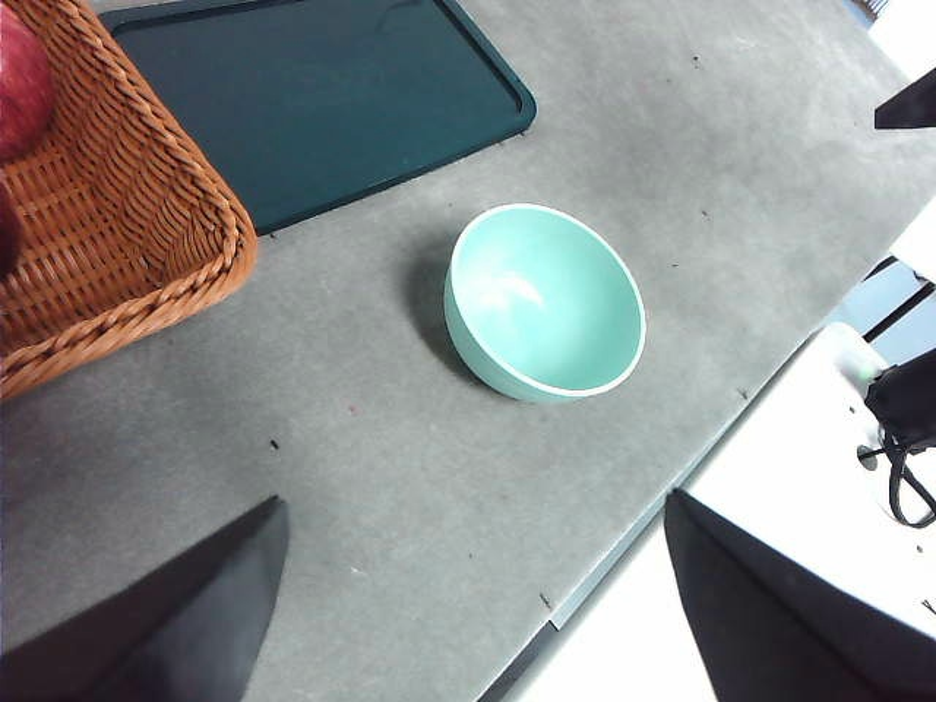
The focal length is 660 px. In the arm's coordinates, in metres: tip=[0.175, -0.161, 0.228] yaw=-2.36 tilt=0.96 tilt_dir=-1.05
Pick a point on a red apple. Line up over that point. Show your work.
Red apple: at (27, 94)
Where the gripper would land: (317, 660)
Gap right in the picture ~ -0.162 m
Gap up in the picture ~ 0.207 m
Picture right, in the arm's axes = (cos(yaw), sin(yaw)) = (cos(-2.36), sin(-2.36)) = (-0.710, -0.704)
Picture up, in the arm's axes = (-sin(yaw), cos(yaw)) = (0.704, -0.710)
Move = gap right * picture right + gap up * picture up = -0.162 * (-0.710, -0.704) + 0.207 * (0.704, -0.710) = (0.261, -0.033) m
Goal = tip + move = (0.175, -0.161) + (0.261, -0.033) = (0.436, -0.194) m
Distance to move = sqrt(0.261**2 + (-0.033)**2) = 0.263 m
Lined up before moving (within 0.02 m)? 0.263 >= 0.02, so no
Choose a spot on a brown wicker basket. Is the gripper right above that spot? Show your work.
Brown wicker basket: at (138, 234)
Where the gripper would land: (317, 660)
Gap right in the picture ~ -0.114 m
Gap up in the picture ~ 0.183 m
Picture right, in the arm's axes = (cos(yaw), sin(yaw)) = (cos(-2.36), sin(-2.36)) = (-0.710, -0.704)
Picture up, in the arm's axes = (-sin(yaw), cos(yaw)) = (0.704, -0.710)
Move = gap right * picture right + gap up * picture up = -0.114 * (-0.710, -0.704) + 0.183 * (0.704, -0.710) = (0.210, -0.050) m
Goal = tip + move = (0.175, -0.161) + (0.210, -0.050) = (0.385, -0.211) m
Distance to move = sqrt(0.210**2 + (-0.050)**2) = 0.216 m
Lined up (within 0.02 m)? 0.216 >= 0.02, so no
